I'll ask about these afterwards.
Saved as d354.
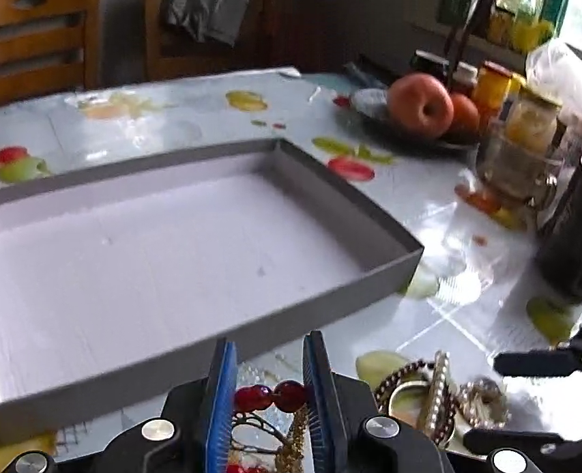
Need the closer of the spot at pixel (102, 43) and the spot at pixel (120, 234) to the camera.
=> the spot at pixel (120, 234)
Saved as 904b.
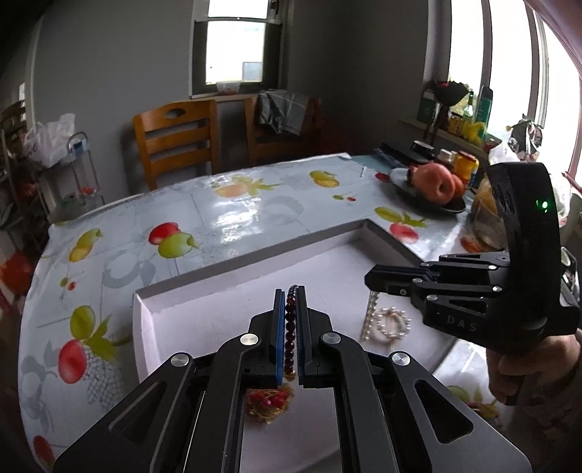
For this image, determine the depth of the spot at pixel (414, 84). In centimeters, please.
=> 74.4 centimeters
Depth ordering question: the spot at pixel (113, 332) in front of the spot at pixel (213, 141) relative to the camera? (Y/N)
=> Y
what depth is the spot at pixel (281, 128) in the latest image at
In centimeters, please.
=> 102.2 centimeters
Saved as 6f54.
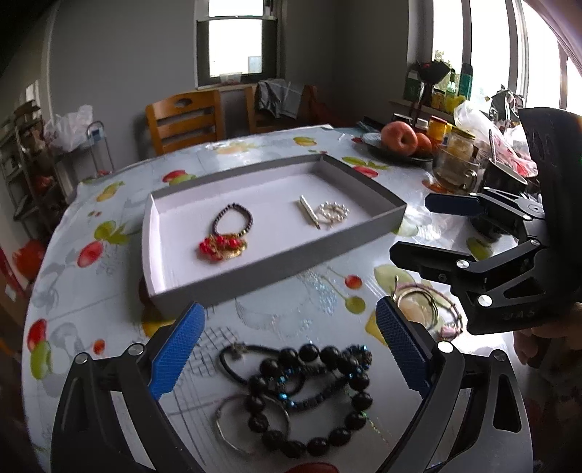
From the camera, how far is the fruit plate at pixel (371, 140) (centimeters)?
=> 52.1 centimeters
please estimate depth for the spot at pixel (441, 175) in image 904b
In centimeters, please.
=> 36.0 centimeters
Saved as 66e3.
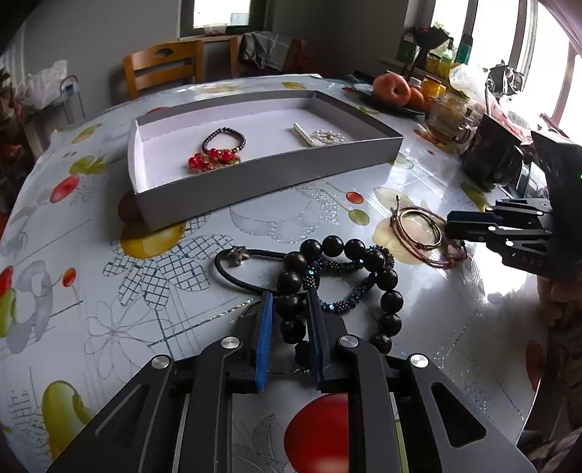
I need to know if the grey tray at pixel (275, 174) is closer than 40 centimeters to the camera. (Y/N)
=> Y
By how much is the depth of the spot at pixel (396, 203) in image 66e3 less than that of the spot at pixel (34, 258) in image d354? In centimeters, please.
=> 5.2 centimeters
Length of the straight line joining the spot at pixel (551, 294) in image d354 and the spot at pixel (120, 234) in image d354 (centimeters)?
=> 38.3 centimeters
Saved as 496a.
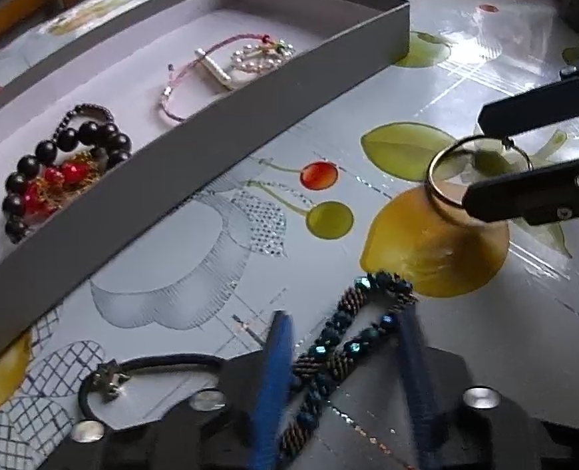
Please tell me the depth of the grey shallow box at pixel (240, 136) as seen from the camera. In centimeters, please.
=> 18.3 centimeters
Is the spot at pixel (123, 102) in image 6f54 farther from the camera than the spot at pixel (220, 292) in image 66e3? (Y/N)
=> Y
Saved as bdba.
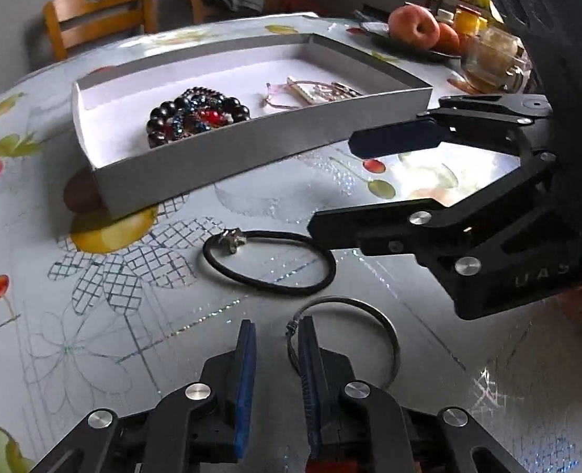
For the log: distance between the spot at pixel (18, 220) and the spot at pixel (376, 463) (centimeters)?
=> 24.0 centimeters
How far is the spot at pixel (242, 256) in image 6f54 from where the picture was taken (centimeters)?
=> 23.1 centimeters
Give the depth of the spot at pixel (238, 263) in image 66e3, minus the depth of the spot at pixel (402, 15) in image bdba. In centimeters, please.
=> -28.8 centimeters
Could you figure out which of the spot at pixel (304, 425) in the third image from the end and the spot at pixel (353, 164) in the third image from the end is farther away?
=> the spot at pixel (353, 164) in the third image from the end
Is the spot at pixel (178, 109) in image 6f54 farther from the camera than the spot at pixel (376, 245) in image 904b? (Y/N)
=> Y
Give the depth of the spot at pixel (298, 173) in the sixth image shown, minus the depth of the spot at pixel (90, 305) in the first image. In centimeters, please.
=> -3.4 centimeters
